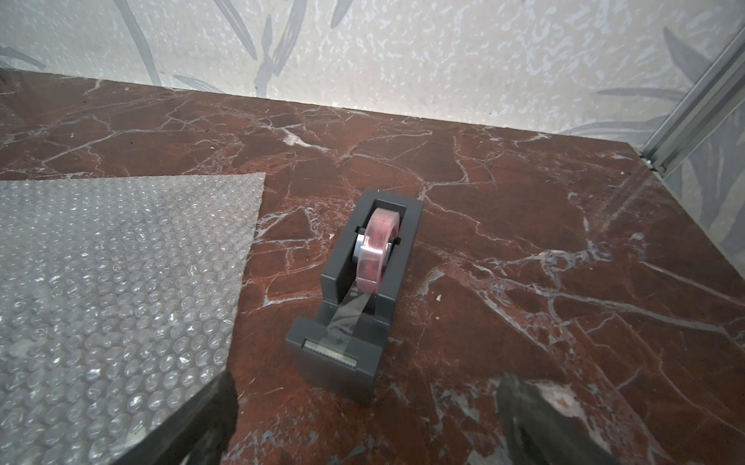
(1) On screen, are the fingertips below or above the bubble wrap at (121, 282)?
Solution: Below
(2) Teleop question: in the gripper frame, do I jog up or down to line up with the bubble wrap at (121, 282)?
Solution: Down
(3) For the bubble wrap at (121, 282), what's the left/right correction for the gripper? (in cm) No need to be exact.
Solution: 19 cm left
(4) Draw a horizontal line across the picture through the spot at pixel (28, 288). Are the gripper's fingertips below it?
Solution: Yes
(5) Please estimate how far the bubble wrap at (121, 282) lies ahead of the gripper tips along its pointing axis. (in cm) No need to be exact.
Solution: About 10 cm
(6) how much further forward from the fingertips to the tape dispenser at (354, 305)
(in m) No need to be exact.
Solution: About 0.04 m
